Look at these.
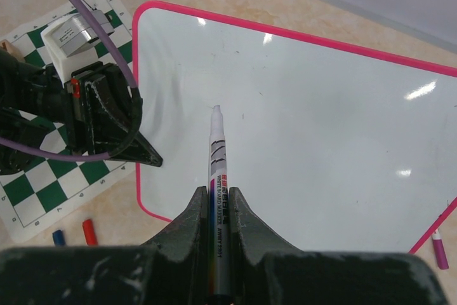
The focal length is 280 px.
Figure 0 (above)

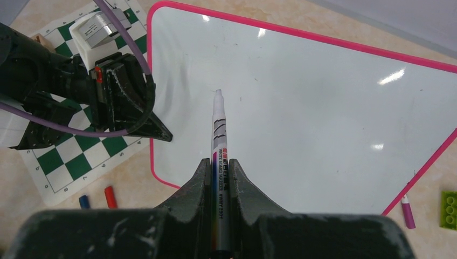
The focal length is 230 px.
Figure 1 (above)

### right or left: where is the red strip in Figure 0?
right

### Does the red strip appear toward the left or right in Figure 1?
right

